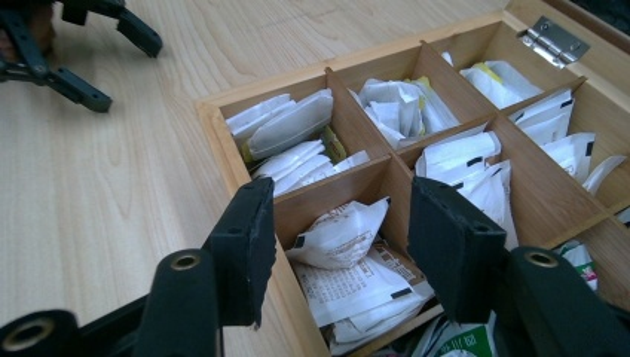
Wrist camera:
Q1. Determine whether the crumpled white sachet at (335,246) is wider than 1.1 cm.
A1. Yes

Q2. Estimate how far from the lens the crumpled white sachet at (335,246) is.
A2. Roughly 15.7 cm

Q3. Length of the crumpled white sachet at (335,246)?
A3. Roughly 5.1 cm

